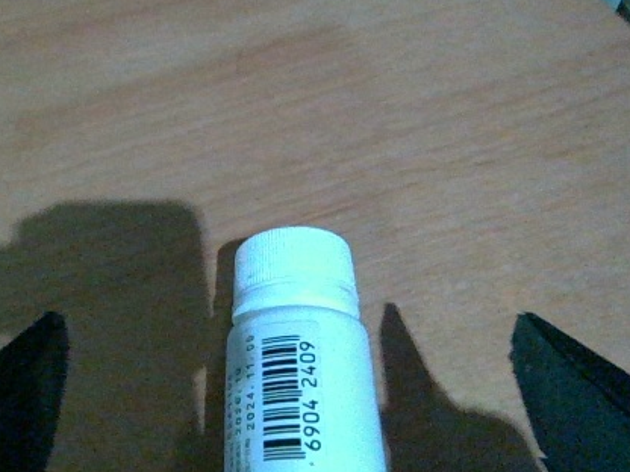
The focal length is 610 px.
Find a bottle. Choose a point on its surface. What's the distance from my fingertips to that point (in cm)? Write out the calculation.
Where the fingertips would meet: pixel (283, 336), depth ≈ 10.0 cm
Bottle: pixel (300, 383), depth ≈ 11.0 cm
Forward = object depth - fingertip depth = 11.0 - 10.0 = 1.0 cm
Right of the fingertips ≈ 0.4 cm
Down from the fingertips ≈ 1.1 cm
Distance = sqrt(forward^2 + right^2 + down^2) = sqrt(1.0^2 + 0.4^2 + 1.1^2) = 1.5 cm
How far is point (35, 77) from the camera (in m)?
0.20
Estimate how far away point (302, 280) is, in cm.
12.2
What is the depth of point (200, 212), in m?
0.16
